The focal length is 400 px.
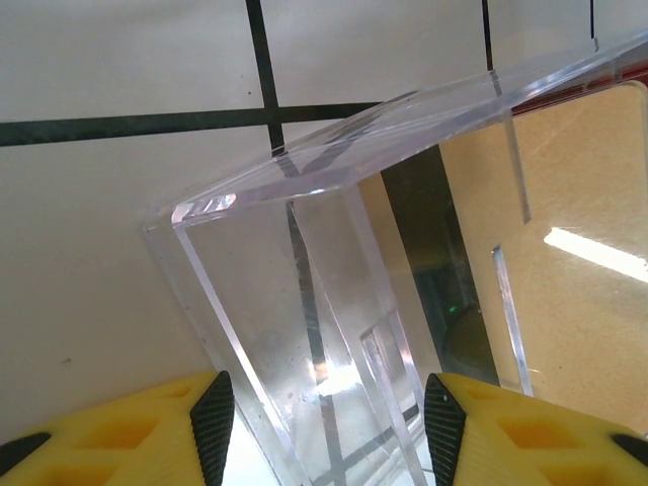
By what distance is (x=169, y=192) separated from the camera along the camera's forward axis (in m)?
0.085

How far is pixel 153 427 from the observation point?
0.229ft

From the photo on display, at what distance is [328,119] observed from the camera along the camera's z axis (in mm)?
109

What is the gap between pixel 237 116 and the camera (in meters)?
0.093

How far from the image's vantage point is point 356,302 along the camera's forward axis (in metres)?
0.115

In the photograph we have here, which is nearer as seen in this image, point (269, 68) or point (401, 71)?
point (269, 68)

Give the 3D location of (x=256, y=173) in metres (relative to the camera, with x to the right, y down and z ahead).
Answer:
(-0.016, -0.017, 0.095)

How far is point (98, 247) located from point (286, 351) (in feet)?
0.168

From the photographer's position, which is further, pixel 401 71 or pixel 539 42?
pixel 539 42

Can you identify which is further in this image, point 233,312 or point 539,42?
point 539,42

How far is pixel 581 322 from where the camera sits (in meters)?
0.096

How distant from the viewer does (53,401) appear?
0.246 feet

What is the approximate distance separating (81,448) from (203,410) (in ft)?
0.066

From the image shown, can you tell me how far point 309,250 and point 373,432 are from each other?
0.207ft

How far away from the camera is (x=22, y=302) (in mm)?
71

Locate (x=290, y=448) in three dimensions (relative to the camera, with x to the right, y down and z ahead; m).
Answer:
(-0.009, 0.055, 0.108)

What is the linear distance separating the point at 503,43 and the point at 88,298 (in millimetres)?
169
